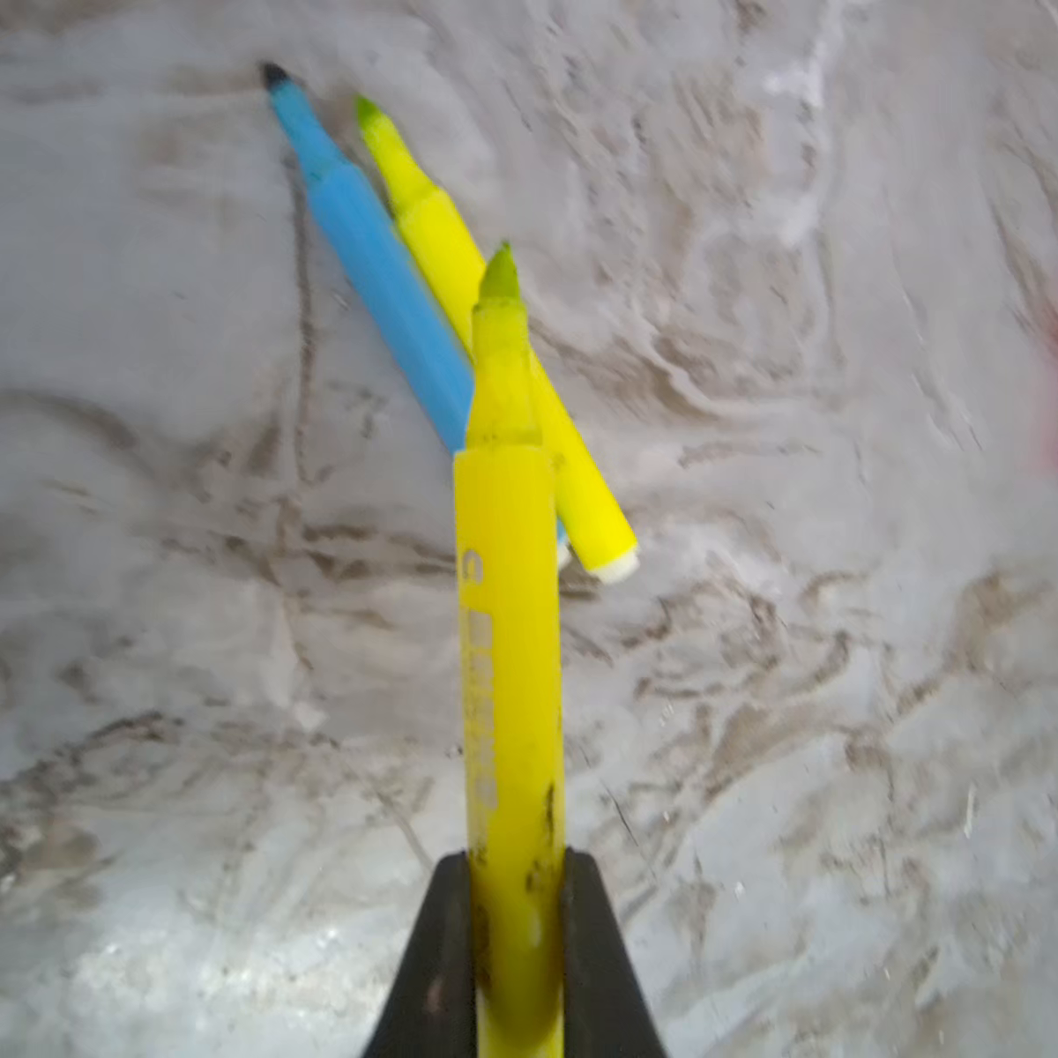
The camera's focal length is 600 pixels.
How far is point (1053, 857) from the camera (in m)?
0.245
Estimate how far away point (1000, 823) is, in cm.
23.2
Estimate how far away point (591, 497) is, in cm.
15.1
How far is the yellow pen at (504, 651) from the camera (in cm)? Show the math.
True size: about 1.4 cm
Endpoints: (461, 653), (559, 650)
Size in pixels = sqrt((559 - 461)^2 + (653 - 650)^2) = 98 px
Depth = focal length * true size / size in pixels = 600 * 1.4 / 98 = 8.6 cm
